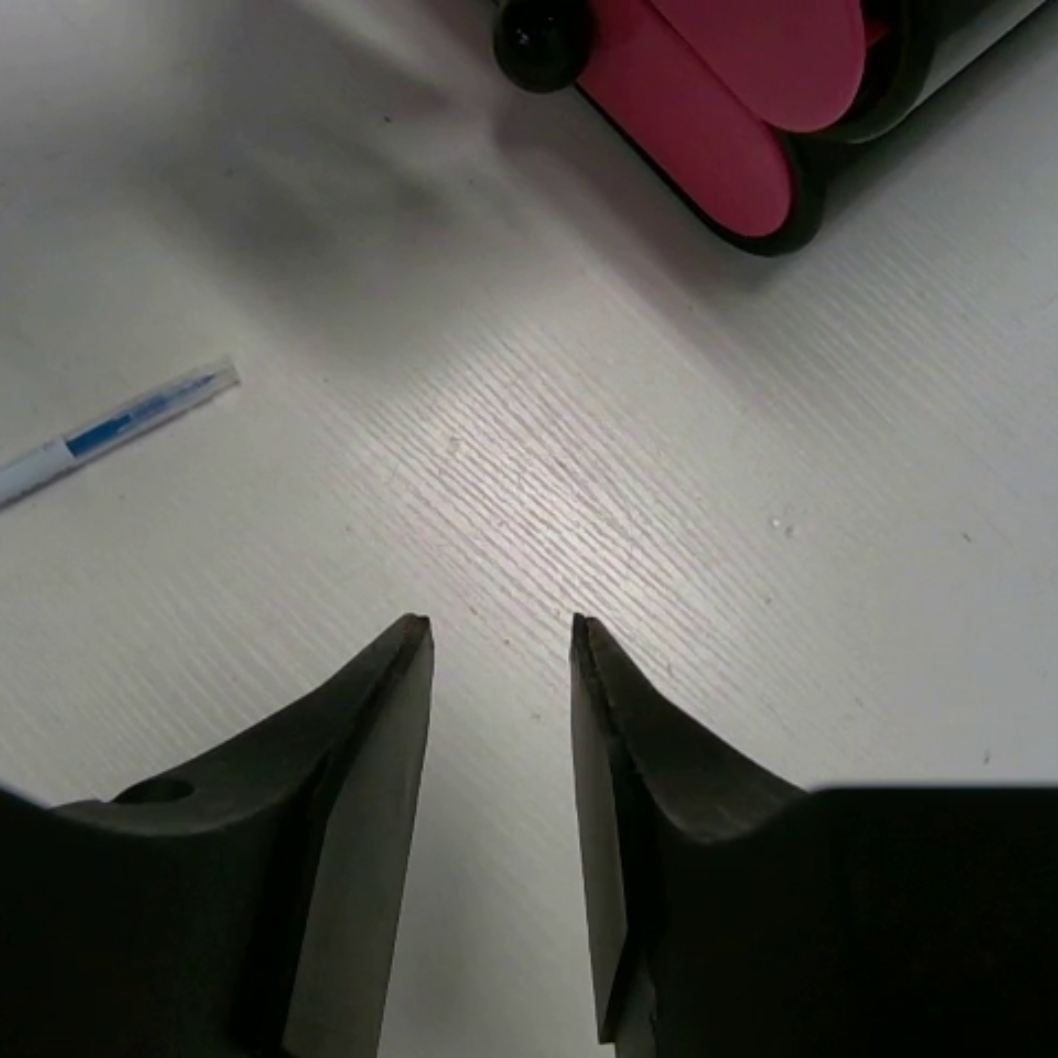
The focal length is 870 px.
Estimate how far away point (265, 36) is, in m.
0.286
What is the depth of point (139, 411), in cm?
25.8
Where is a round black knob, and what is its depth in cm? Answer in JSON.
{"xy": [543, 38], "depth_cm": 24.5}
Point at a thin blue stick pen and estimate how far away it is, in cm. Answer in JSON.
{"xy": [73, 450], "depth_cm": 25.5}
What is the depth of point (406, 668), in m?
0.124
